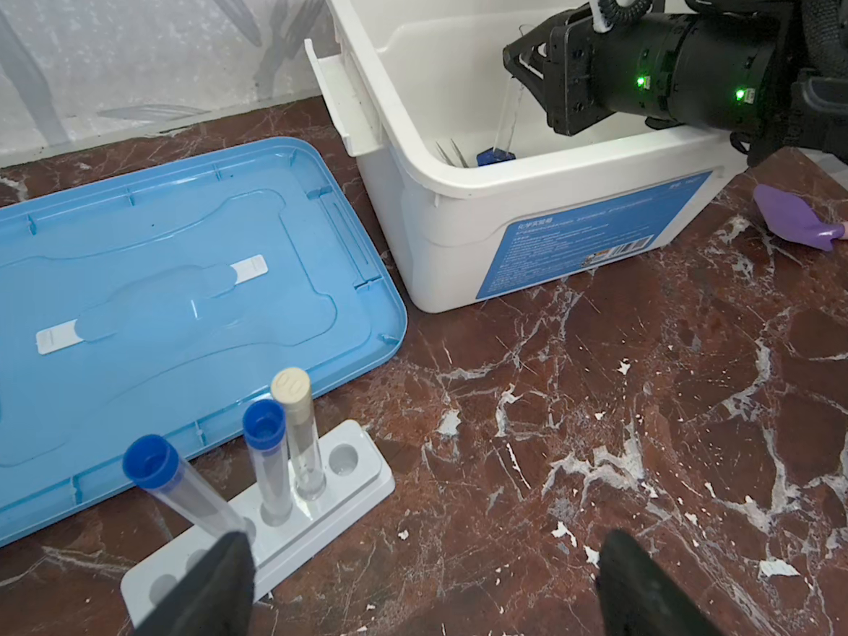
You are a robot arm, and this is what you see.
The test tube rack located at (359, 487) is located 20.5 cm from the end effector's fingertips.
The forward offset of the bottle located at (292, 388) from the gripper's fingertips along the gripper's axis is 9.5 cm.
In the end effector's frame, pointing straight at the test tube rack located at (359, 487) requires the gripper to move down.
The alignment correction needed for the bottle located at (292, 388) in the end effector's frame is 5.2 cm to the left and 3.4 cm down.
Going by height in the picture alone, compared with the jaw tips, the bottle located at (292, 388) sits higher.
